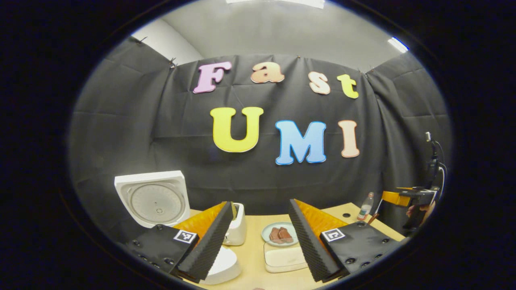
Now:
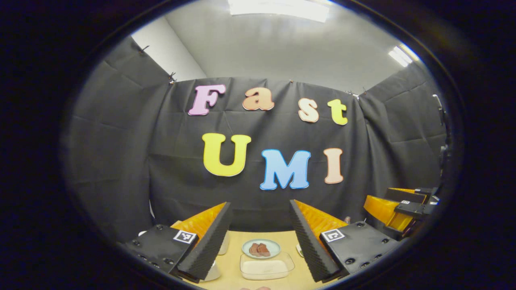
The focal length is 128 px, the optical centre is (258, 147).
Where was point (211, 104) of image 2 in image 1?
[217, 80]
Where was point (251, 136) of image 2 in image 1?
[263, 108]
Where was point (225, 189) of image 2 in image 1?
[238, 167]
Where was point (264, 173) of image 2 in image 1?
[279, 146]
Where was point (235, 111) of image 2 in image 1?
[244, 85]
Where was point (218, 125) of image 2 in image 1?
[227, 99]
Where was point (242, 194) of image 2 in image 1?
[256, 171]
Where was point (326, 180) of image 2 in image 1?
[343, 154]
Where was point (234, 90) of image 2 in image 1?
[241, 66]
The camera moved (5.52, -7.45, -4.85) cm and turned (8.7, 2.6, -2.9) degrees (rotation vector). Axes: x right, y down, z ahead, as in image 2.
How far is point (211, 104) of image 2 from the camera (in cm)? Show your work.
Same point in image 1: (217, 80)
Lens distortion: too large to triangulate
Estimated depth ≈ 93.3 cm
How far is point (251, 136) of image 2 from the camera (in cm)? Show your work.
Same point in image 1: (263, 108)
Lens distortion: too large to triangulate
Estimated depth ≈ 90.3 cm
